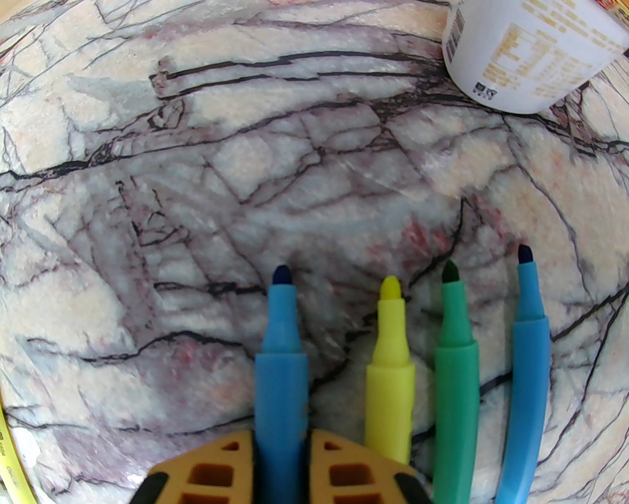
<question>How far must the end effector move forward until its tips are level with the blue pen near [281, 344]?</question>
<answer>~8 mm.</answer>
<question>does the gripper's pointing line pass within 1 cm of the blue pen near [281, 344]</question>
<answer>No.</answer>
